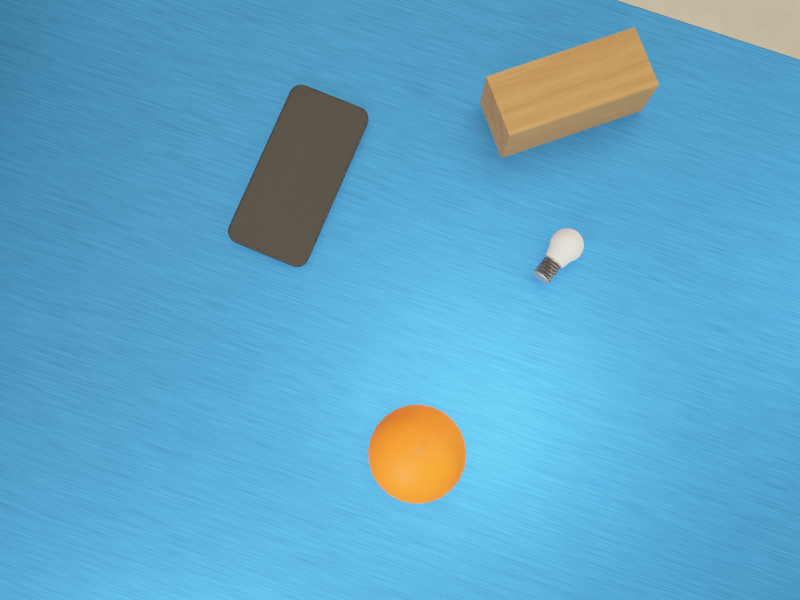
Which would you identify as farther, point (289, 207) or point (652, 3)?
point (652, 3)

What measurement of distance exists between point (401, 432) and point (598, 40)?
34.8 centimetres

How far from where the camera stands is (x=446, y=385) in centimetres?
82.0

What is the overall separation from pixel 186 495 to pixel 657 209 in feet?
1.470

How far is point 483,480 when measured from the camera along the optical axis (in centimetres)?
80.7

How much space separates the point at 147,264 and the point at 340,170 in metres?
0.176

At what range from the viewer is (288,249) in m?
0.830

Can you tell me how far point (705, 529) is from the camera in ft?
2.635

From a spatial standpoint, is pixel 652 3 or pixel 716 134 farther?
pixel 652 3

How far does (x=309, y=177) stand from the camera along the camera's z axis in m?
0.840

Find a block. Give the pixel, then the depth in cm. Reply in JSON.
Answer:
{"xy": [568, 92], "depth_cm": 80.4}

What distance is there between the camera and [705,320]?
32.75 inches

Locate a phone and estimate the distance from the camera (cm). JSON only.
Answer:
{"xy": [298, 175], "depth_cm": 84.0}

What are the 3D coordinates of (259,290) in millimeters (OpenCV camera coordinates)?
(-115, -8, 832)

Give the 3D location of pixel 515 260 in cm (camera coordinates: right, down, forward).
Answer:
(9.5, -3.2, 83.9)

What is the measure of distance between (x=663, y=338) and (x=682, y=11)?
99.9 centimetres

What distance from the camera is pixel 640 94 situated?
81.4 cm

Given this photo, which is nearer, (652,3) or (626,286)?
(626,286)

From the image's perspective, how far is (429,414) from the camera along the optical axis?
760 millimetres
